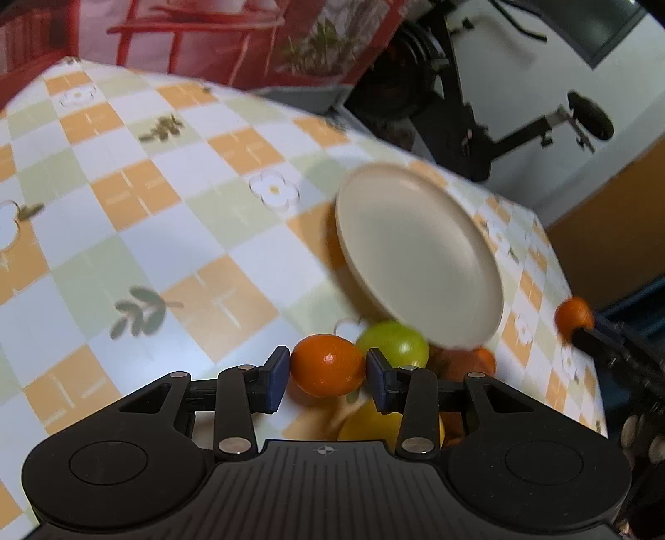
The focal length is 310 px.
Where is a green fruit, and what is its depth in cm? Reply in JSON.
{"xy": [400, 344], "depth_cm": 17.8}
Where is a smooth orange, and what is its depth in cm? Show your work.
Position in the image: (326, 364)
Edge pixels: (327, 334), (327, 397)
Apparent size = 397 - 334 = 63 px
Actual size ~ 3.3 cm
Depth = focal length * actual size / apparent size = 310 * 3.3 / 63 = 16.2 cm
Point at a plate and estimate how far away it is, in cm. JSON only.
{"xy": [416, 252], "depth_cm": 28.3}
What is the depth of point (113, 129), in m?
0.203
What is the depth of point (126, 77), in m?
0.237
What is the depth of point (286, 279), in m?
0.215
